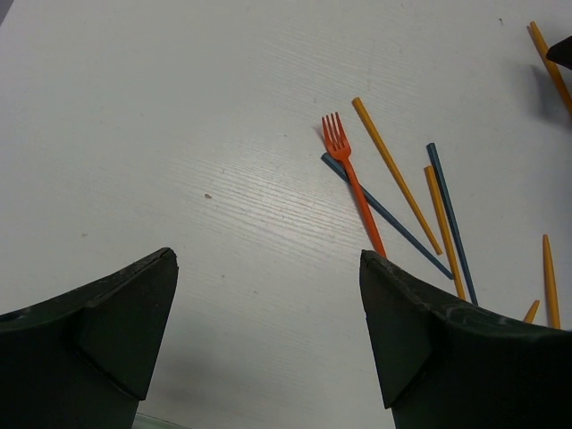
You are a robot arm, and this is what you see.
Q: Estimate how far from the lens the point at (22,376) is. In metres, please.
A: Estimated at 0.063m.
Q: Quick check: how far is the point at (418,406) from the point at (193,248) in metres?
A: Best guess: 0.280m.
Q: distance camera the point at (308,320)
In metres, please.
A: 0.342m, roughly.
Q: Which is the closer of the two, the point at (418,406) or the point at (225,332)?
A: The point at (418,406) is the nearer one.
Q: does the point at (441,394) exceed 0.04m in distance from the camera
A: Yep.
